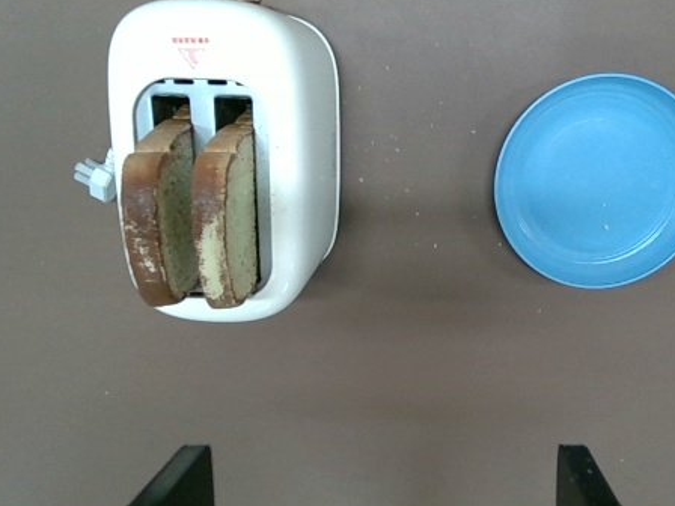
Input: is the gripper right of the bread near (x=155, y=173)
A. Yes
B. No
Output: A
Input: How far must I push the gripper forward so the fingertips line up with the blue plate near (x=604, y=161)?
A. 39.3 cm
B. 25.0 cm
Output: A
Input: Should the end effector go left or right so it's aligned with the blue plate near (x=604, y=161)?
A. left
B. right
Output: B
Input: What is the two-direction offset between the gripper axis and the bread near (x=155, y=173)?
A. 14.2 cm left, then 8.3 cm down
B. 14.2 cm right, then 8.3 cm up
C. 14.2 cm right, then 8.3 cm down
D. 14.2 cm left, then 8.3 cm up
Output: D
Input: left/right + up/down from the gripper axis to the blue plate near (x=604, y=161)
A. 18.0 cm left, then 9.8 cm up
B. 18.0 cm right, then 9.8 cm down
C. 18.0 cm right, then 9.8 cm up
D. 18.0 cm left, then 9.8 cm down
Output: C
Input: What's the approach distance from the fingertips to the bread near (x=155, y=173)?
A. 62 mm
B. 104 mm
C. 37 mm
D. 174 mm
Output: D
